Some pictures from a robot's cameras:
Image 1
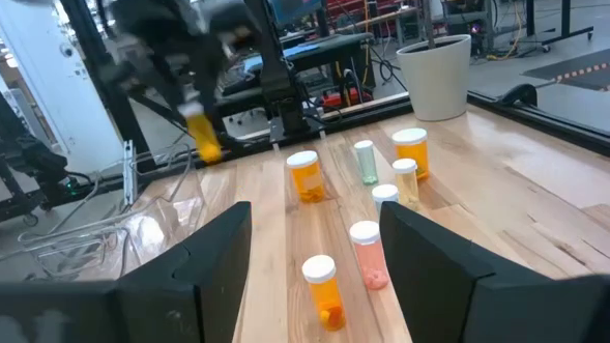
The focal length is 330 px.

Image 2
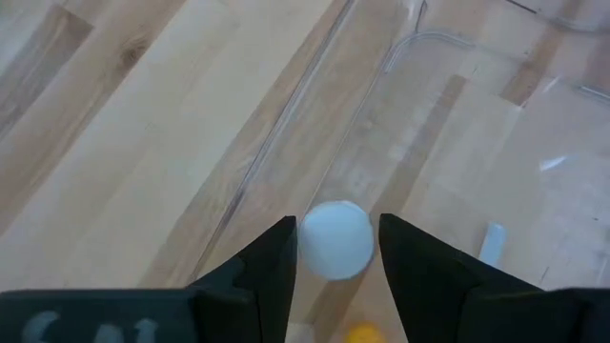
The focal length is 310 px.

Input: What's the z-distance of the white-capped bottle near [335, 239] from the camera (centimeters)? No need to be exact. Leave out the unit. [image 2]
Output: 10
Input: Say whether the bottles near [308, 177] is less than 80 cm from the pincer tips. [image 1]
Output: Yes.
